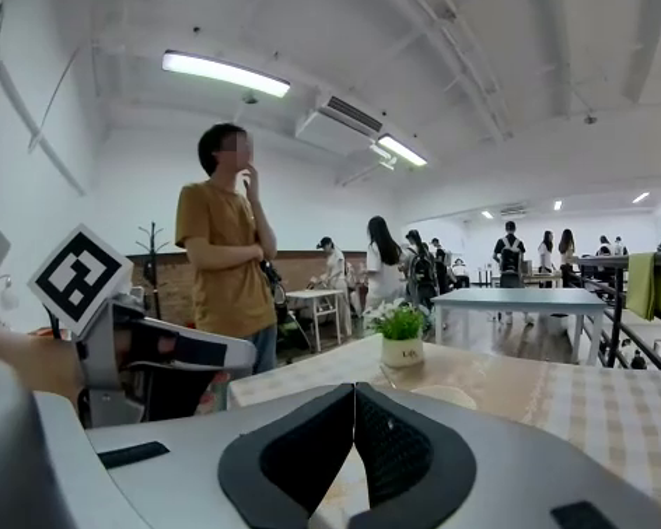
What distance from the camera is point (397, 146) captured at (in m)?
2.758

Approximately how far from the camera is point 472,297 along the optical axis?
4.474ft

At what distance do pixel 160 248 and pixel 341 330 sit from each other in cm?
259.9

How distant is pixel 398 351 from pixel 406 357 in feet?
0.092

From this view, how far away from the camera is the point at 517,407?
0.775 ft

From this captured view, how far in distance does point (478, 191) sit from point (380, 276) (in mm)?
3044

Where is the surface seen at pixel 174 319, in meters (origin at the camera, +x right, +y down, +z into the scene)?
(-1.971, 0.653, 2.313)

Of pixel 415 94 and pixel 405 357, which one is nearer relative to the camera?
pixel 405 357

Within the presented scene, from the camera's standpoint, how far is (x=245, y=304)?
726 millimetres

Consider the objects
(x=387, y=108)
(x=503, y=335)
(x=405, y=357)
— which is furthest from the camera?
(x=387, y=108)

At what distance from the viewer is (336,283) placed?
9.535 ft

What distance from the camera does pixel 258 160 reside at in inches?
119.12

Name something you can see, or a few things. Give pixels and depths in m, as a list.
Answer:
- small potted plant (399,330): 0.495 m

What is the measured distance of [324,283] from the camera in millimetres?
3061

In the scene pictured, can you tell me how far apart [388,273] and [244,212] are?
1504mm

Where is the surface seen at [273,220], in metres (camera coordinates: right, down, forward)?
(-0.855, -0.667, 3.150)

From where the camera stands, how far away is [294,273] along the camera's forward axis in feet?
10.738

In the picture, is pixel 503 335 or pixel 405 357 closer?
pixel 405 357
